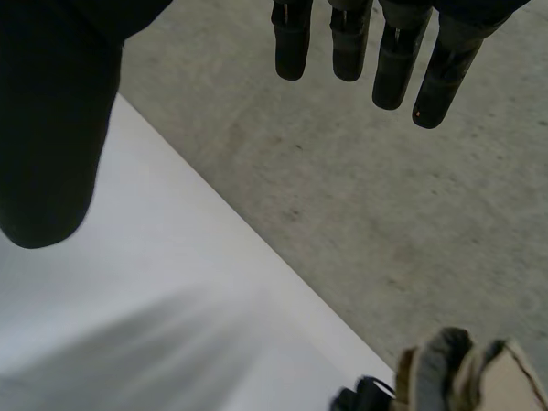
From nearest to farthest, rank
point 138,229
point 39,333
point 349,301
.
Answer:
point 39,333 < point 138,229 < point 349,301

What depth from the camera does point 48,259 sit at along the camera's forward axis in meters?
0.248

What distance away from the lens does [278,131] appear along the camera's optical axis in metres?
0.658

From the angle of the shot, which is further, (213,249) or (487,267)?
(487,267)

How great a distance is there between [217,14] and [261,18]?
0.300 ft

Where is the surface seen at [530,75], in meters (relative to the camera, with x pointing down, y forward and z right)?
(-0.201, 0.547, 0.395)

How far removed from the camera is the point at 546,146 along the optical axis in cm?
54.1

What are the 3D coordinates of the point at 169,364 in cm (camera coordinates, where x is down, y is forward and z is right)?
(11.2, 25.2, -7.3)

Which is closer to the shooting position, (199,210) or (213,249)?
(213,249)

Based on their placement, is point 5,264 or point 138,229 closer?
point 5,264

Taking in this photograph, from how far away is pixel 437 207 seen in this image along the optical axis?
58.4cm

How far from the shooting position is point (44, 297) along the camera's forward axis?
222mm

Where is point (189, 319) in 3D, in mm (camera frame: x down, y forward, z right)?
(98, 308, -72)

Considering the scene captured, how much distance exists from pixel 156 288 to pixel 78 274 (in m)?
0.069

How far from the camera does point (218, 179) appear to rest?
2.268ft

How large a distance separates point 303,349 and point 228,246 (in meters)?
0.170

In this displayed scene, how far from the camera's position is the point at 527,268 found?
1.798 ft

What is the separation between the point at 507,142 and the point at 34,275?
62.9 cm

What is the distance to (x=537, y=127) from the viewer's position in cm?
54.4

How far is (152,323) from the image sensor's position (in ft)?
0.891

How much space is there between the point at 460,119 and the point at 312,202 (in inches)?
10.88

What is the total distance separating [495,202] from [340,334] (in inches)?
12.58

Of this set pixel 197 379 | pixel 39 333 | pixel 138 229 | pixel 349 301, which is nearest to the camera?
pixel 39 333
